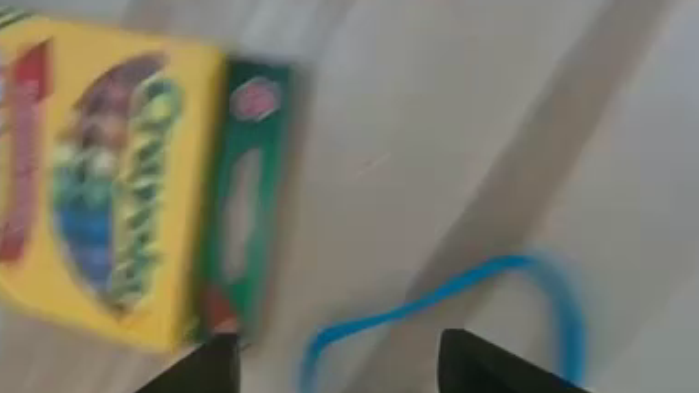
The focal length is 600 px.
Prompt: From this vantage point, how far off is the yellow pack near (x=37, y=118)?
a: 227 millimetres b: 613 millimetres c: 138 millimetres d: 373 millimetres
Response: c: 138 millimetres

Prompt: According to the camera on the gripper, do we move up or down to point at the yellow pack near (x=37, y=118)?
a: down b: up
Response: b: up

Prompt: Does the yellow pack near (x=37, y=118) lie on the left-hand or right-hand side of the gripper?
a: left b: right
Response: a: left

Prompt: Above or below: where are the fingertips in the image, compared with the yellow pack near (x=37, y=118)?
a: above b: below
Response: b: below

